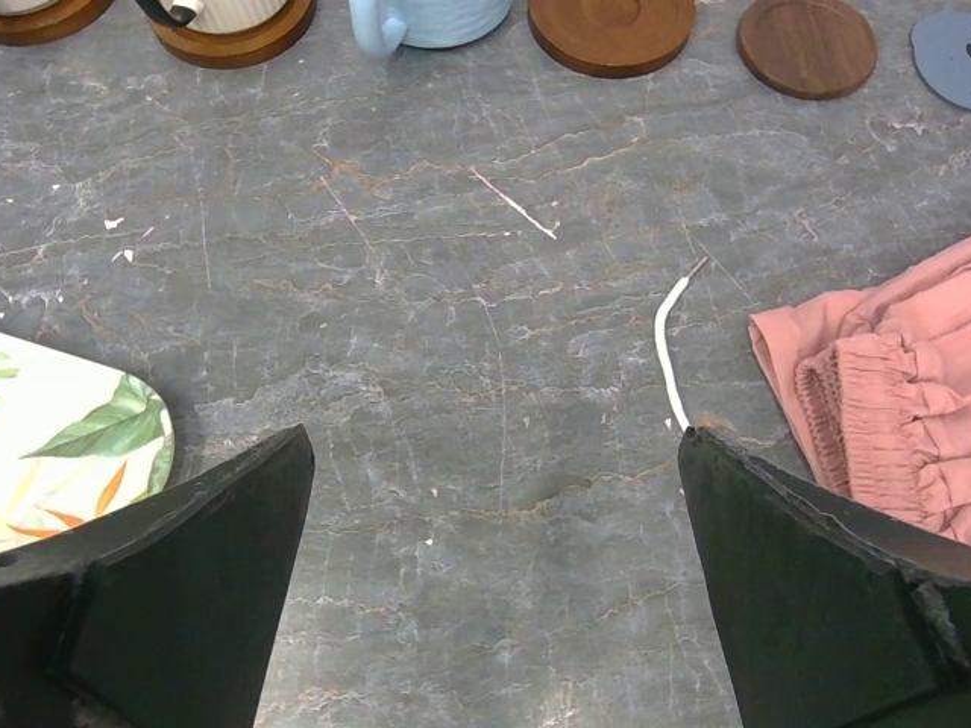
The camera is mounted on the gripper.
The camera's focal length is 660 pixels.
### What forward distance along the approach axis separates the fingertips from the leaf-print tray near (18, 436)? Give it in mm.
approx. 96 mm

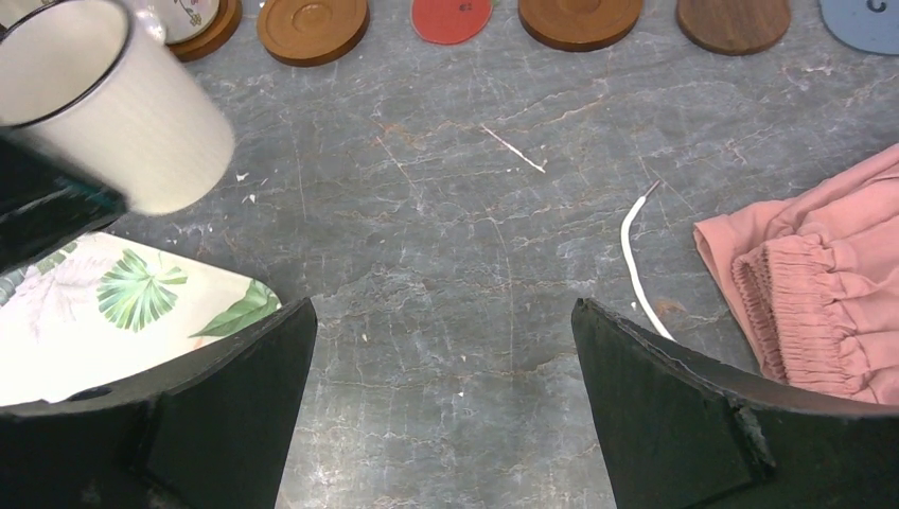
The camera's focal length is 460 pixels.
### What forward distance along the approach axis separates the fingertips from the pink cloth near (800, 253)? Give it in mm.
approx. 91 mm

